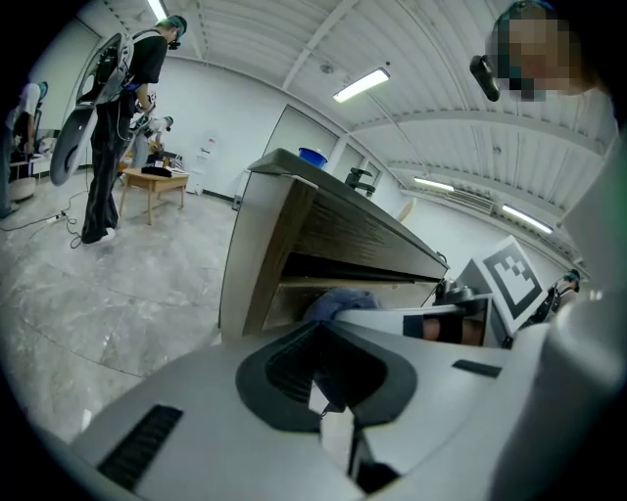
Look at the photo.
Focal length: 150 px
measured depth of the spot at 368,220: 139 mm
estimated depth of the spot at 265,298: 123 mm
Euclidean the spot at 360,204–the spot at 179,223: 1907 mm
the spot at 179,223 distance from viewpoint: 1258 mm
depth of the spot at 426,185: 3695 mm
